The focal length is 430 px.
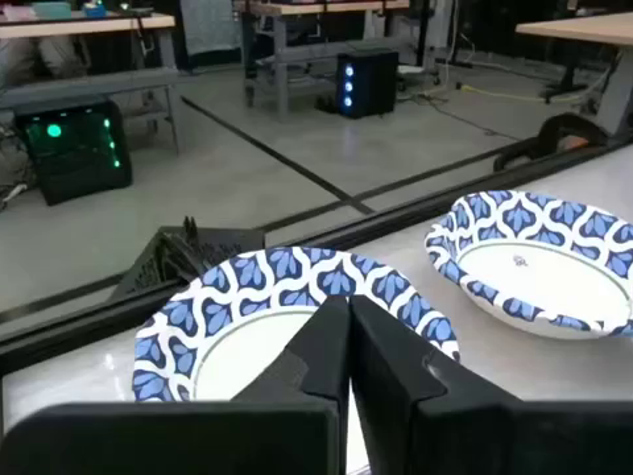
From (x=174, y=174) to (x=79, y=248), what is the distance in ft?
2.770

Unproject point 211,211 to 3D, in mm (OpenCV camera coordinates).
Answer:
(-538, -132, 2179)

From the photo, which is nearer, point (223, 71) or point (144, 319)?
point (144, 319)

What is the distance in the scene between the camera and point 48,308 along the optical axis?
152.2cm

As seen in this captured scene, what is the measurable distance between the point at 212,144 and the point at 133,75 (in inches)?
32.16

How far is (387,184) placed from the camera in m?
2.425

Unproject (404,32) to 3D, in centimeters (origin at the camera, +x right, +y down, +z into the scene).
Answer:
(75.2, -176.5, 368.4)

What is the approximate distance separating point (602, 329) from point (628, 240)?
5.26 inches

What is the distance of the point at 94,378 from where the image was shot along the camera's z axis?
265 mm

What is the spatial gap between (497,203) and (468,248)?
56mm

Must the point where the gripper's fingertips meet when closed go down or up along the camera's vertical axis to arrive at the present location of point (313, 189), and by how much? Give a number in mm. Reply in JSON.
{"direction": "up", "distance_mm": 287}

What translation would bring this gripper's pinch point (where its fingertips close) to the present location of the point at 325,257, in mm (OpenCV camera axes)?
(-1, -4, 220)

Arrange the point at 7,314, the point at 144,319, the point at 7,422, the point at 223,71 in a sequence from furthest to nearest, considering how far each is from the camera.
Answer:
the point at 223,71 > the point at 7,314 > the point at 144,319 > the point at 7,422

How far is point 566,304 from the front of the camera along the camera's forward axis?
325mm

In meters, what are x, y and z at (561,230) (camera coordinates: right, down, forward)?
(0.220, -0.007, 0.388)

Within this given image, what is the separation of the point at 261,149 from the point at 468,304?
269.3 centimetres

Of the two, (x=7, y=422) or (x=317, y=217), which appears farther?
(x=317, y=217)

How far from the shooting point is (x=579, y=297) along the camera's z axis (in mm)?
331

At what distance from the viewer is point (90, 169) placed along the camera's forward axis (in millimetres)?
2211

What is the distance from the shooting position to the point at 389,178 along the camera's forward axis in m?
2.481

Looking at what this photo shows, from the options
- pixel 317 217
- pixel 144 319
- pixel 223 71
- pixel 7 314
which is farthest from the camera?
pixel 223 71

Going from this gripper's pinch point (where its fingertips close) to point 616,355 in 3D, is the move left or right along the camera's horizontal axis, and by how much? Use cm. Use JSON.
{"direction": "right", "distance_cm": 19.4}

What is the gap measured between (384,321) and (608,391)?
0.255m

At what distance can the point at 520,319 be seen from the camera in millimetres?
289

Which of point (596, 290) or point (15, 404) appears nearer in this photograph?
point (15, 404)

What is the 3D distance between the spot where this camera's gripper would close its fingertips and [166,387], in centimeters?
17.9

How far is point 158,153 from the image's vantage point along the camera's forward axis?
2.895 meters
